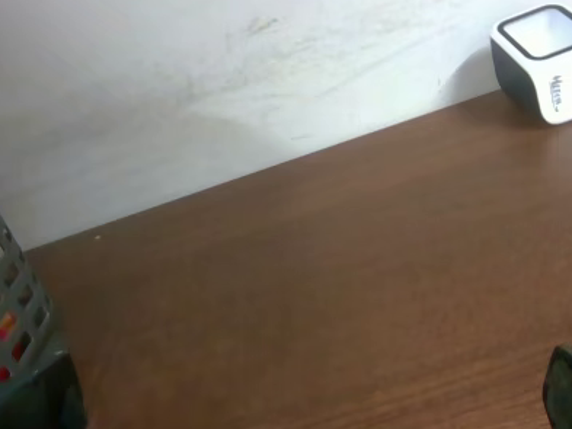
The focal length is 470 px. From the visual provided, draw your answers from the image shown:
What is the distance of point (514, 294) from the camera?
1.017 feet

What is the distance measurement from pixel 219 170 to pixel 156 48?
17.3 cm

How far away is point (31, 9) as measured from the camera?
0.566 metres

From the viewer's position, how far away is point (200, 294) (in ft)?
1.491

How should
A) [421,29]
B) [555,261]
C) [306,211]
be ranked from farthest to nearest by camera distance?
1. [421,29]
2. [306,211]
3. [555,261]

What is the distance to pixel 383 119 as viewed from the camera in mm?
612

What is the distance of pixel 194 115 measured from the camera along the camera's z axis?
2.031 feet

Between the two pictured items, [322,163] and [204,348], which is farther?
[322,163]

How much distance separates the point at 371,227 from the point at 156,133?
338 millimetres

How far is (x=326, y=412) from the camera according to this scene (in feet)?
0.959

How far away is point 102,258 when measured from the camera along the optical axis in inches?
23.67

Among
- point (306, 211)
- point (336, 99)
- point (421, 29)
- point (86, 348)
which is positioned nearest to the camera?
point (86, 348)

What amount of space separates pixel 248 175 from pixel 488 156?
317 mm

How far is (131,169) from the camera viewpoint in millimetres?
660

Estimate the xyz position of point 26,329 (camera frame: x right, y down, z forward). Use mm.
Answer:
(-201, 89, 381)

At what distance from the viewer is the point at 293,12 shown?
551 millimetres

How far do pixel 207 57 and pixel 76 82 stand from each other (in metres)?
0.170

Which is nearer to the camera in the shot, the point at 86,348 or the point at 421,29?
the point at 86,348

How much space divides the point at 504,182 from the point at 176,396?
1.076 feet

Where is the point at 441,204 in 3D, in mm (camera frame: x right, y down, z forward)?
(143, -9, 424)

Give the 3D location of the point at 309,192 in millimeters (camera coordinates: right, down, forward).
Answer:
(28, -25, 541)

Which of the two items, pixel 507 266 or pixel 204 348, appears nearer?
pixel 507 266

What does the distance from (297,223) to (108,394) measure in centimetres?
23.1
